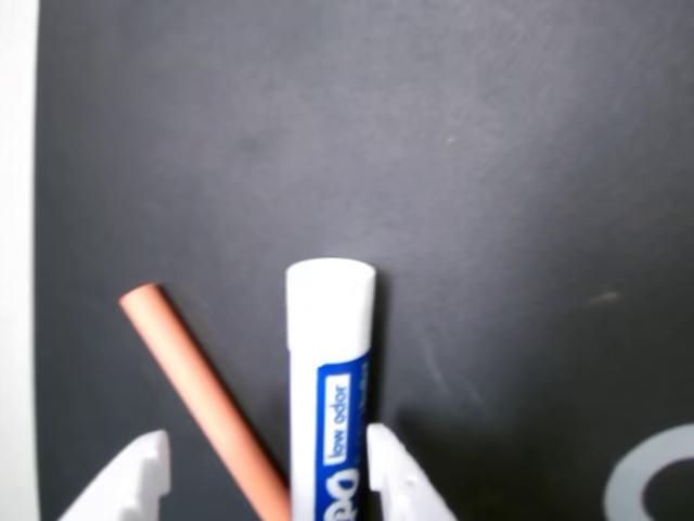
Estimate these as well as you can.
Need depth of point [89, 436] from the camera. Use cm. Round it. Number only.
14
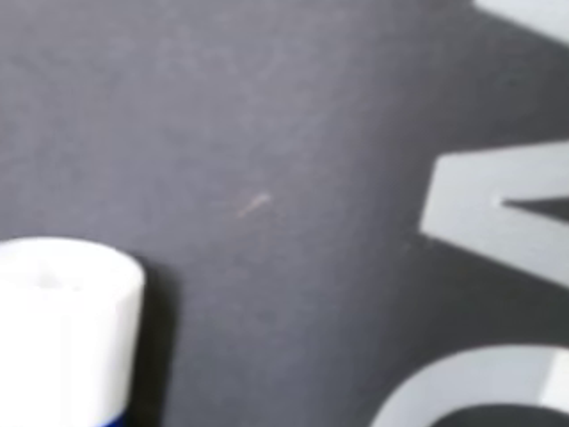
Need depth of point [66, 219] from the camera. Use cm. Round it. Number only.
8
